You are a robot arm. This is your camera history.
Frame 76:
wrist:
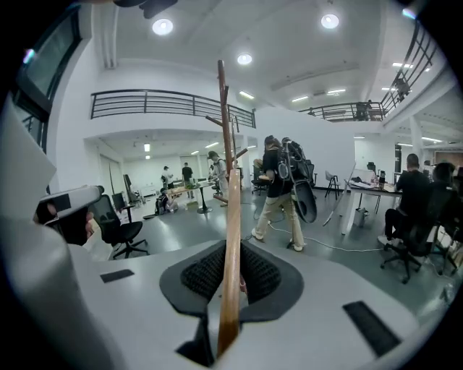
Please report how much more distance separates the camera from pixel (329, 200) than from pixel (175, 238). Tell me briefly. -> Roughly 0.90 m farther from the camera.
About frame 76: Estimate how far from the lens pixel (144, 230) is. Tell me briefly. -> About 2.04 m.
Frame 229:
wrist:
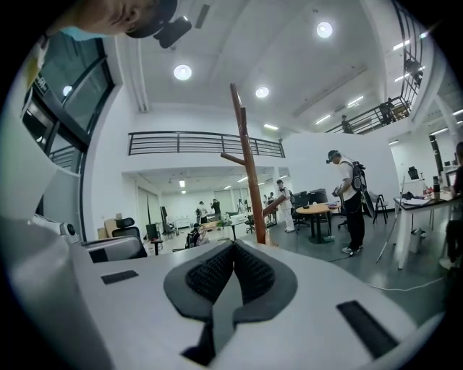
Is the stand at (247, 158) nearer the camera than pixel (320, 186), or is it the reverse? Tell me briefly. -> Closer: the stand at (247, 158)
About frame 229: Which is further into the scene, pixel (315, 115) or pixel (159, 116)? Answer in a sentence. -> It would be pixel (315, 115).
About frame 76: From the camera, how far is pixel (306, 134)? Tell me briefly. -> Roughly 3.53 m from the viewpoint.
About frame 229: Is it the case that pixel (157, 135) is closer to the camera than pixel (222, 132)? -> yes
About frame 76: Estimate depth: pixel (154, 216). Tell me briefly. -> Approximately 2.84 m.
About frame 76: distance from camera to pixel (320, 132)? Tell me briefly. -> 3.16 m or so.
